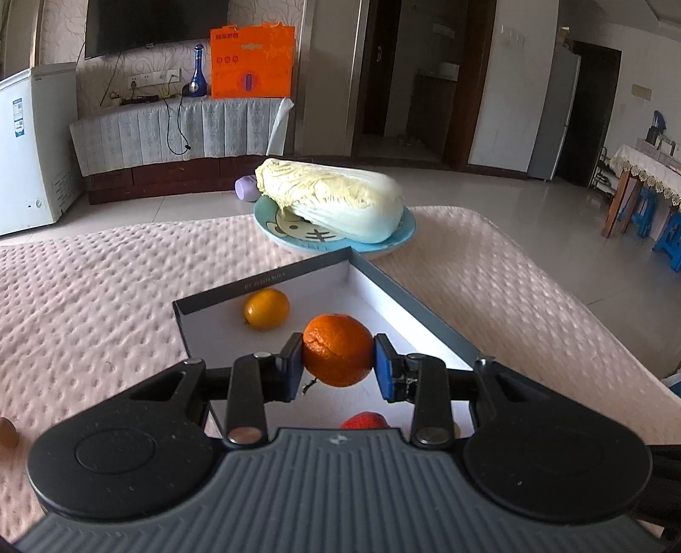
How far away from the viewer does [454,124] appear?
2.375 meters

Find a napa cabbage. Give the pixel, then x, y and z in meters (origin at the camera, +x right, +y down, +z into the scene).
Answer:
[336, 197], at (-0.004, -0.078, 0.352)

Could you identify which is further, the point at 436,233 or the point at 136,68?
the point at 136,68

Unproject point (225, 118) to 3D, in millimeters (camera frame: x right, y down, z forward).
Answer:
(-563, -726, 1368)

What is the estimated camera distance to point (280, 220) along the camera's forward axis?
1.342ft

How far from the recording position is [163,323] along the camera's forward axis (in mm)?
253

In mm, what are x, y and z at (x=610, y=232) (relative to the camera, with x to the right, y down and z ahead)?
(2151, -276, 1828)

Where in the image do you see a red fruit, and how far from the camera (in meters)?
[364,421], 0.168 meters

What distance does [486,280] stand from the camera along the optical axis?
35.8cm

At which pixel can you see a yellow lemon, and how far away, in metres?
[266, 308], 0.247 metres

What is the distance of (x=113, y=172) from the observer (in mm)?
1334

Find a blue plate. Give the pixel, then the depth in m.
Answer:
(404, 238), 0.365 m

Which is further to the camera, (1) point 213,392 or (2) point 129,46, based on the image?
(2) point 129,46

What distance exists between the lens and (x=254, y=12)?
1.375 meters

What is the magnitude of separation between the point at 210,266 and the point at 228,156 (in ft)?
4.487

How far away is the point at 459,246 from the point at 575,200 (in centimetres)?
318.3

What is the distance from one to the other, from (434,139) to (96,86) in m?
2.898

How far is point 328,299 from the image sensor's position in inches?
11.76

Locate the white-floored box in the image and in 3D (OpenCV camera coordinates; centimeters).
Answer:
(409,297), at (5.7, 2.5, 25.6)

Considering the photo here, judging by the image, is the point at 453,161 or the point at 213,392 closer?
the point at 213,392

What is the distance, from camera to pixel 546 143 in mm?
2477

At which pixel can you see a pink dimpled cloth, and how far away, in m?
(107, 289), 0.276 m

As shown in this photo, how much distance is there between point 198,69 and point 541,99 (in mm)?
2753
